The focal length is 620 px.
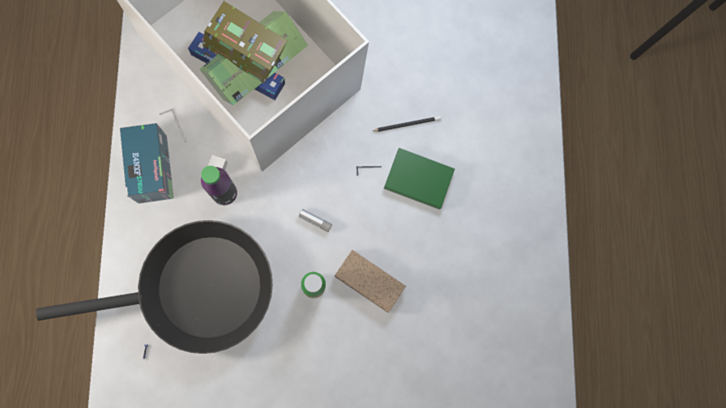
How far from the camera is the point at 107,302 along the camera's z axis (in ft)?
3.555

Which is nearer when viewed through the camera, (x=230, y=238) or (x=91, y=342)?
(x=230, y=238)

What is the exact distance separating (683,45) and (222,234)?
6.267 ft

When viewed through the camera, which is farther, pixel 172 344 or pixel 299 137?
pixel 299 137

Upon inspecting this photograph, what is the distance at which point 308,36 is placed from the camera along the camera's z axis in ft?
4.120

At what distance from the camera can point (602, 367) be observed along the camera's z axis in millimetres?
2011

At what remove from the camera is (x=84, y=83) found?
2066 millimetres

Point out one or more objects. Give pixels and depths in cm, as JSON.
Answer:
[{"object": "bottle", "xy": [313, 285], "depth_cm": 105.5}, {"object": "battery", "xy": [315, 220], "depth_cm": 117.2}, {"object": "pan", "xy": [195, 288], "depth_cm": 114.7}, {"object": "box", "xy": [243, 41], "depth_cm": 107.9}]

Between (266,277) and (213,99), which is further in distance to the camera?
(266,277)

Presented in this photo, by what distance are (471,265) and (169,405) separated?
0.618m

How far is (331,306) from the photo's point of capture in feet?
3.814

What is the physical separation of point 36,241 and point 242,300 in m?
1.154

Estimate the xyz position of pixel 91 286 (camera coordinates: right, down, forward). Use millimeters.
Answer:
(-858, 260, 1948)

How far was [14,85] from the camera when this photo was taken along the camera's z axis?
204.9 centimetres

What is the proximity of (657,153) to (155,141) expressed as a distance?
1.757 metres

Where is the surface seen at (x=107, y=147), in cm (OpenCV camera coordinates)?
(-84.5, -18.6, 203.2)

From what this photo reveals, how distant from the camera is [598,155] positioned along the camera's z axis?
84.45 inches

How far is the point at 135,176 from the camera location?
1.104m
